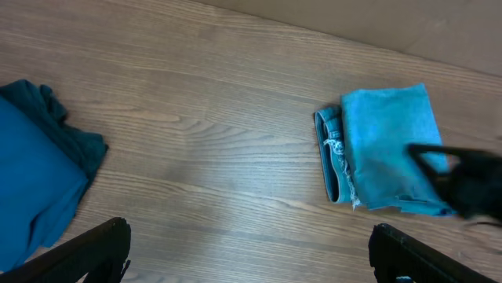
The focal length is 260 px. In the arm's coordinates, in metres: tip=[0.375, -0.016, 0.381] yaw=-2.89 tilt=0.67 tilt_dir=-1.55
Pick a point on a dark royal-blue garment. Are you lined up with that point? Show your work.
Dark royal-blue garment: pixel (35, 181)
Spot straight below the gripper: (213, 200)
Error right in the image ≈ -0.241 m
Error up in the image ≈ 0.026 m
Image right, in the arm's axes = (cos(yaw), sin(yaw)) = (cos(-2.89), sin(-2.89)) = (-0.969, -0.249)
Image up, in the arm's axes = (-sin(yaw), cos(yaw)) = (0.249, -0.969)
Move = error right × image right + error up × image up = -0.241 × (-0.969, -0.249) + 0.026 × (0.249, -0.969) = (0.240, 0.035) m
New position = tip + move = (0.375, -0.016) + (0.240, 0.035) = (0.615, 0.019) m
Distance to move = √(0.240² + 0.035²) = 0.243 m
Lined up (within 0.02 m)? 0.243 ≥ 0.02, so no
